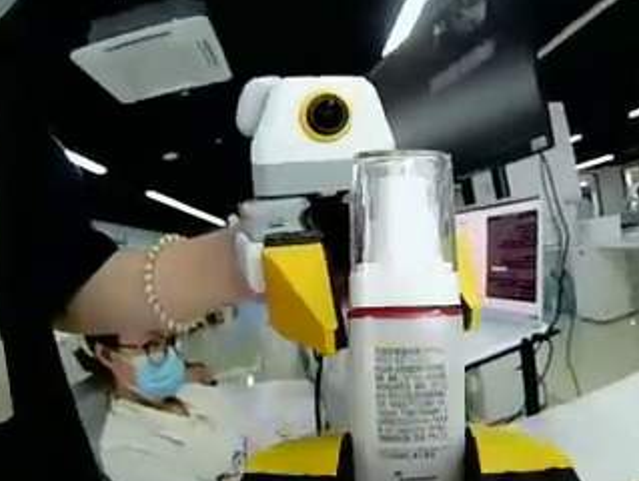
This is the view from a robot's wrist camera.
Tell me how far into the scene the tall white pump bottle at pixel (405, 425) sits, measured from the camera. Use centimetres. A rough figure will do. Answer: The camera is 9 centimetres from the tall white pump bottle at pixel (405, 425).
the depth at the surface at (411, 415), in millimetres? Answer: 93 millimetres.
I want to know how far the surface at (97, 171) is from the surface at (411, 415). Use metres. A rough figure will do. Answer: I'd say 5.52 metres.
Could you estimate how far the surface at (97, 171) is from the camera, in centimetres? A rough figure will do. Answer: The surface at (97, 171) sits about 475 centimetres away.
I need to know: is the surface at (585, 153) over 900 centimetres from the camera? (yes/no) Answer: No
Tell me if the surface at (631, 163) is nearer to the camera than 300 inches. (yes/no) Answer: Yes
